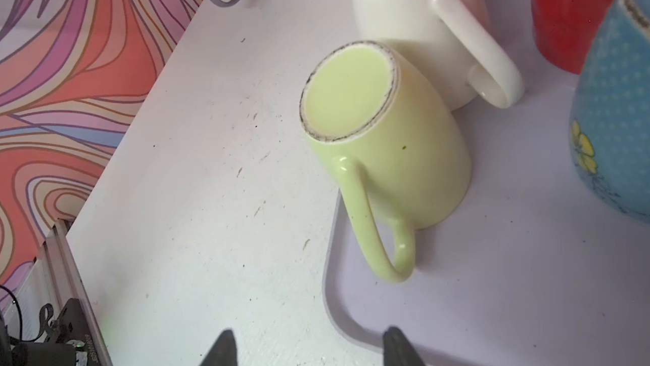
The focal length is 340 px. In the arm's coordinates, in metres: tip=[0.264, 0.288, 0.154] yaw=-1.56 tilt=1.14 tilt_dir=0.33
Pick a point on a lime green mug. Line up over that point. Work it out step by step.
Lime green mug: at (384, 144)
Going straight down, the gripper lands at: (439, 364)
Gap right in the picture ≈ 0.019 m, ignoring height (the point only appears left of the landing spot because of the viewpoint)
Gap up in the picture ≈ 0.081 m
Picture right, in the arm's axes = (cos(yaw), sin(yaw)) = (cos(-1.56), sin(-1.56)) = (0.011, -1.000)
Picture up, in the arm's axes = (-sin(yaw), cos(yaw)) = (1.000, 0.011)
Move = gap right × picture right + gap up × picture up = 0.019 × (0.011, -1.000) + 0.081 × (1.000, 0.011) = (0.081, -0.018) m
Target = tip + move = (0.264, 0.288) + (0.081, -0.018) = (0.345, 0.270) m
Length of the move = √(0.081² + (-0.018)²) = 0.083 m
Lined up before the move (within 0.02 m)? 0.083 ≥ 0.02, so no
